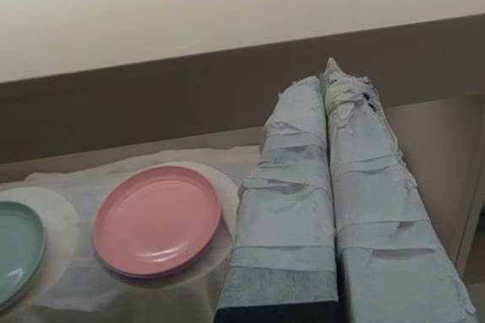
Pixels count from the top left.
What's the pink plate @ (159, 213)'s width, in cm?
About 19.0 cm.
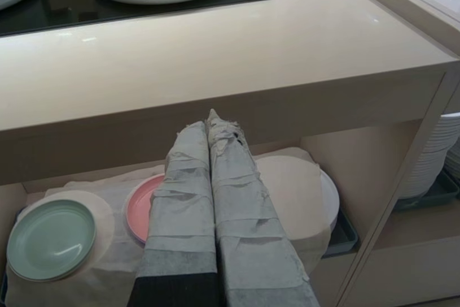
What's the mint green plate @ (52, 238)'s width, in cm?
About 18.6 cm.
